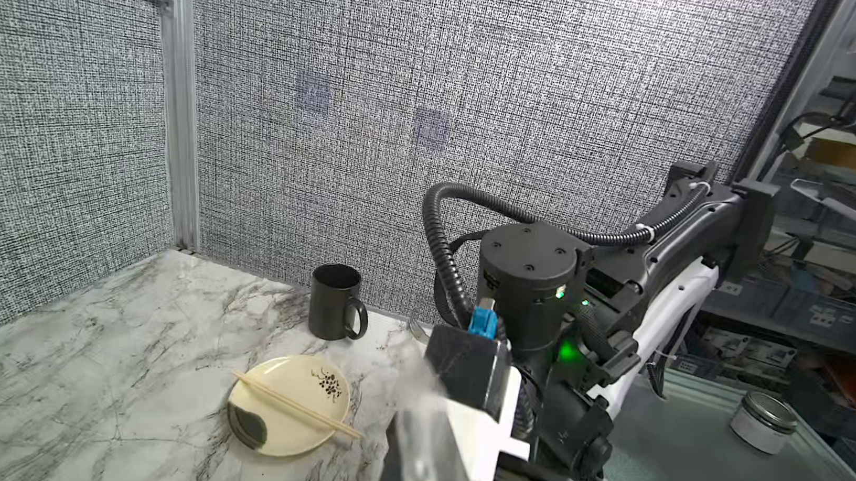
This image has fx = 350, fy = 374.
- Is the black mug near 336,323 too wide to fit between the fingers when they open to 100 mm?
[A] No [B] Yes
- A
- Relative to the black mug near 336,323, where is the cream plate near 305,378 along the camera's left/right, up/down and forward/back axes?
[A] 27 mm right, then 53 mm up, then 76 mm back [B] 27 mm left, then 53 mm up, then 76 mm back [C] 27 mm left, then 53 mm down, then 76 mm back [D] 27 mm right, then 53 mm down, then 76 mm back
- C
